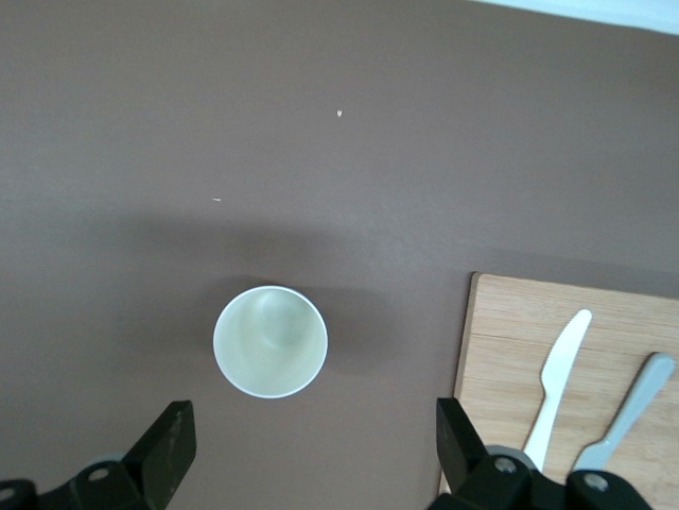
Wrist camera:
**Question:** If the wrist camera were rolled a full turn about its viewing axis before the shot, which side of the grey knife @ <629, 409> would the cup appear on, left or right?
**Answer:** left

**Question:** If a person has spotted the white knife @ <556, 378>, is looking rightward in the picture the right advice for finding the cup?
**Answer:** no

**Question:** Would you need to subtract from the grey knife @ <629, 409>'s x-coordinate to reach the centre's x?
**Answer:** yes

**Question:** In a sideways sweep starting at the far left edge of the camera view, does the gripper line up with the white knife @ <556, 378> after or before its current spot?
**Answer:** after

